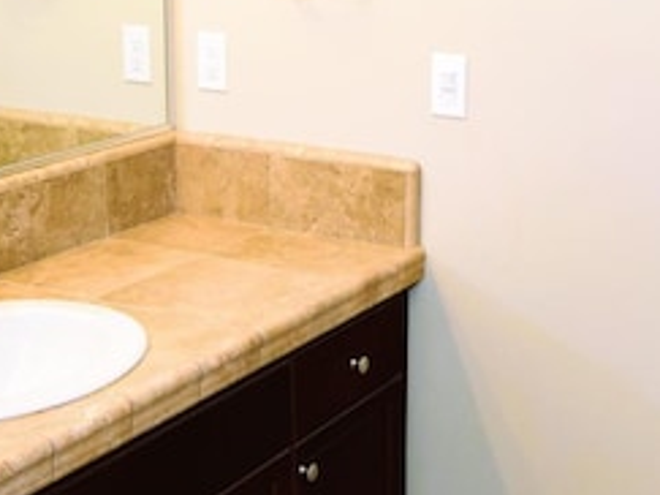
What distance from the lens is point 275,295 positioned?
2.16 metres

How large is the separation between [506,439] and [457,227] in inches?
16.9

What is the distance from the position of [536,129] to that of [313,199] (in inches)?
19.3

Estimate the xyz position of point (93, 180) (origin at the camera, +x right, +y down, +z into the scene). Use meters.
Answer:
(-0.45, -0.13, 2.47)

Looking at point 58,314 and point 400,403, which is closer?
point 58,314

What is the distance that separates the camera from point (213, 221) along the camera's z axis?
2622mm

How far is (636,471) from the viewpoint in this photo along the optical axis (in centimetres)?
232

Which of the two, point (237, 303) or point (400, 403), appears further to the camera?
point (400, 403)

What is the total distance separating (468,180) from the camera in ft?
7.73

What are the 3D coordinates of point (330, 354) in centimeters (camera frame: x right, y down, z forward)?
(0, 19, 223)

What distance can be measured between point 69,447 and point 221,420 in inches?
13.8

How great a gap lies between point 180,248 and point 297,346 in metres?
0.44

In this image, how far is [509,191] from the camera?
2.32 meters

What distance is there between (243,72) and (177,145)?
0.73 feet

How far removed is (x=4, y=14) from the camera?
2.34 meters

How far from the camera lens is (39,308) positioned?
2109mm

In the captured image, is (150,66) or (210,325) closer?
(210,325)

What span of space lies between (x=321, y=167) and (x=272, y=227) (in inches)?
6.8

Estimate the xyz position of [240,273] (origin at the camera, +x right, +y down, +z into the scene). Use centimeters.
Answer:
(-16, 5, 229)

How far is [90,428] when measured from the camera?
5.54 ft

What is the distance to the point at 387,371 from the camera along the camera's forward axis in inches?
95.7
